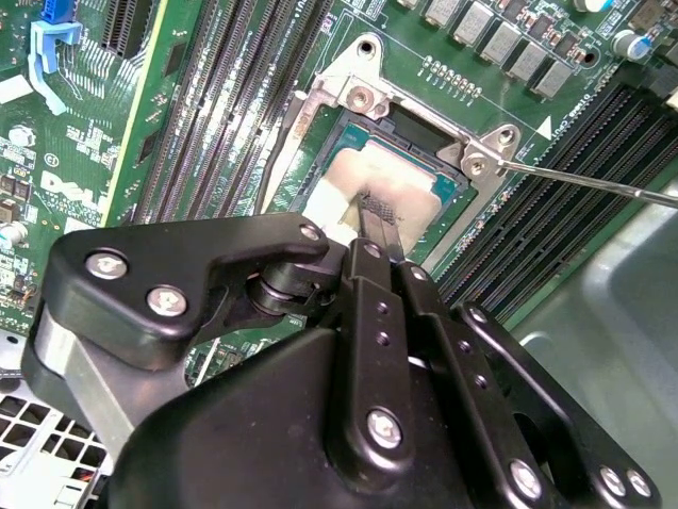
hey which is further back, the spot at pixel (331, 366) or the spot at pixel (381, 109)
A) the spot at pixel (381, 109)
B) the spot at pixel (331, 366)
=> A
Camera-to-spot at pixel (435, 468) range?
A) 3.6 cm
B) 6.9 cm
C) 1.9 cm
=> B
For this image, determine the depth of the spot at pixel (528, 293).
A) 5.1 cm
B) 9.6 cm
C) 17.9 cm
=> C
